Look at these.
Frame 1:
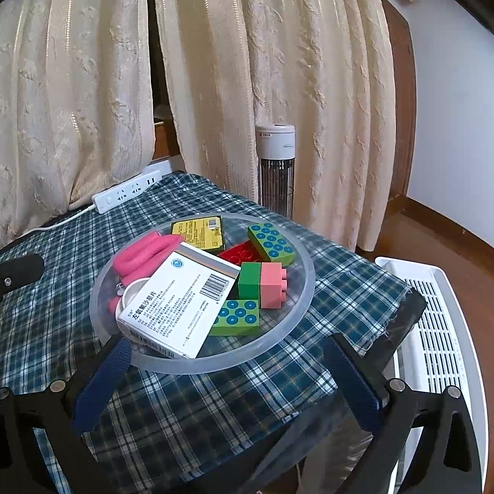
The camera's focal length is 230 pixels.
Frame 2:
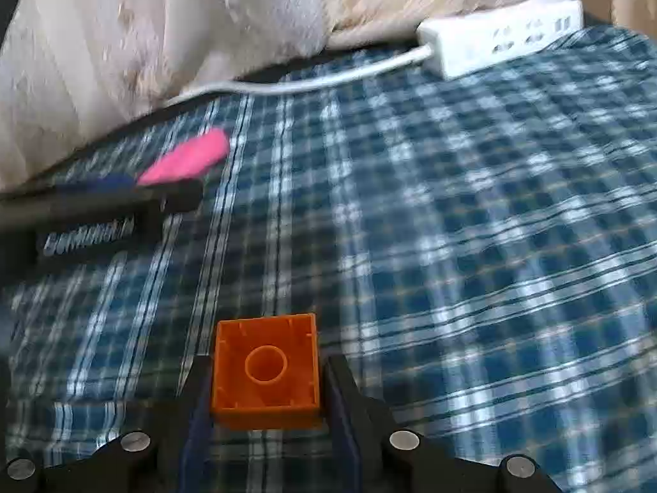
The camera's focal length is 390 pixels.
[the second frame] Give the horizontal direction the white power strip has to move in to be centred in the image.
left
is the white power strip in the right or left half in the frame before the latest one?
left
